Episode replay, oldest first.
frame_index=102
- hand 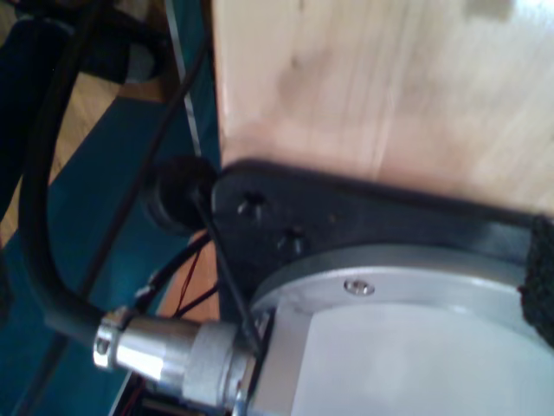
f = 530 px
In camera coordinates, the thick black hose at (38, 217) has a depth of 8.0in.
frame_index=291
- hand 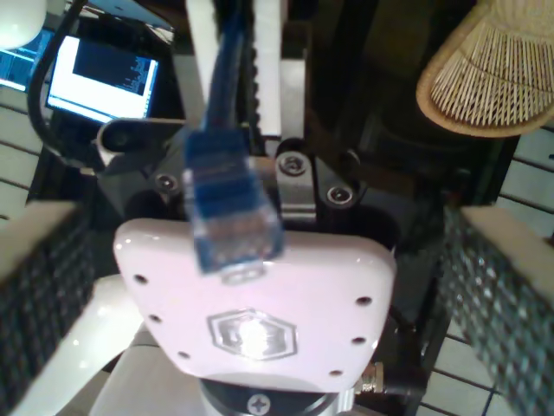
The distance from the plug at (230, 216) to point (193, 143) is 1.0in.
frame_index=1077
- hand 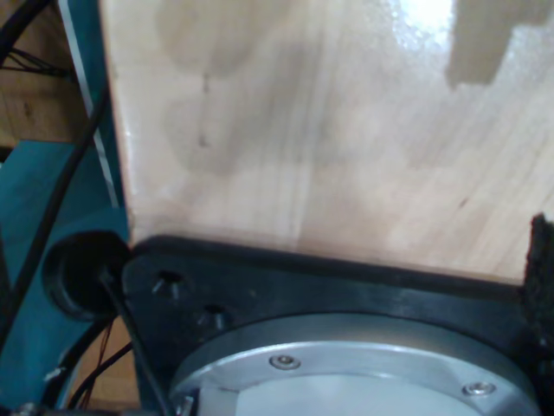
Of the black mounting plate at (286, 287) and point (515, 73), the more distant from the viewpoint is the black mounting plate at (286, 287).
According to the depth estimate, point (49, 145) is 48.9in from the camera.
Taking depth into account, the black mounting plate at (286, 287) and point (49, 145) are 48.7in apart.
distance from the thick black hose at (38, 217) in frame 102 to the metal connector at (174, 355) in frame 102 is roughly 3.3in
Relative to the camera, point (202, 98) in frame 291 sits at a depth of 6.4in.
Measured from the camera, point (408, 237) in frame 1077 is 5.1in away.
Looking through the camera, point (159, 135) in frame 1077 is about 4.5in away.
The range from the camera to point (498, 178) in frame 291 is 90.9in.
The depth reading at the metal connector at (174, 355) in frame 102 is 6.3in.
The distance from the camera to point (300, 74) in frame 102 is 4.8in.
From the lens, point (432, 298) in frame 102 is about 5.7in away.
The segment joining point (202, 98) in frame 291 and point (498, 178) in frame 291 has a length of 93.3in.
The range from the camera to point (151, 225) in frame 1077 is 5.3in.
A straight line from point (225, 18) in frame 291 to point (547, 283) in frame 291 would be 4.0in long.
